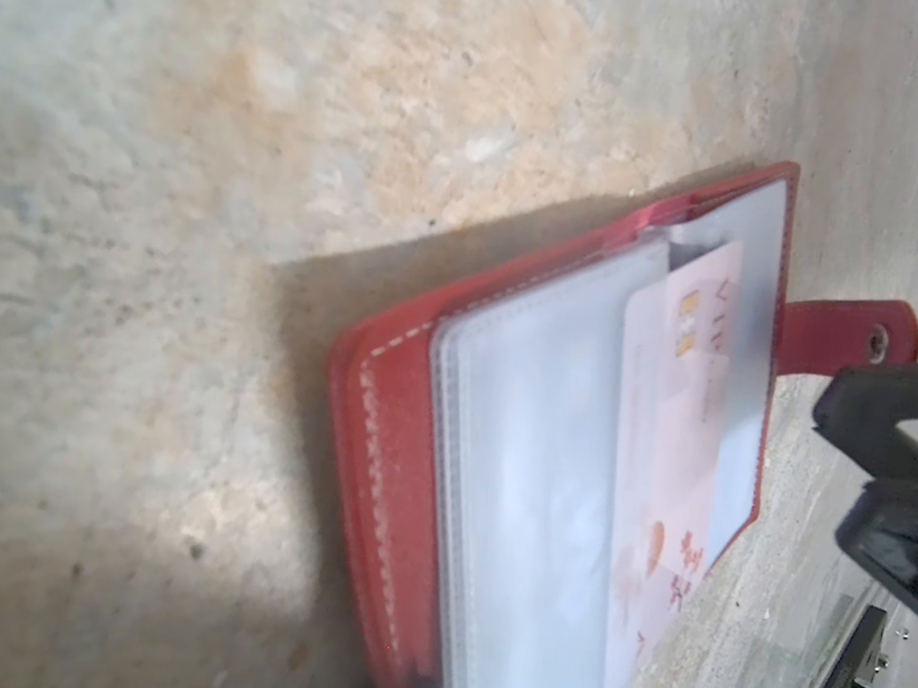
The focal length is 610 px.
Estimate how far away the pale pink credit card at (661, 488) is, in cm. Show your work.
True size ≈ 8.7 cm
Opposite edges: (643, 660), (686, 262)
Size in the image = sqrt((686 - 643)^2 + (660 - 262)^2) = 400 px
Distance = focal length * true size / size in the image = 610 * 8.7 / 400 = 13.3 cm
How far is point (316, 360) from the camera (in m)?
0.07
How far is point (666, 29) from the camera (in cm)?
11.6
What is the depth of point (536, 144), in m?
0.10
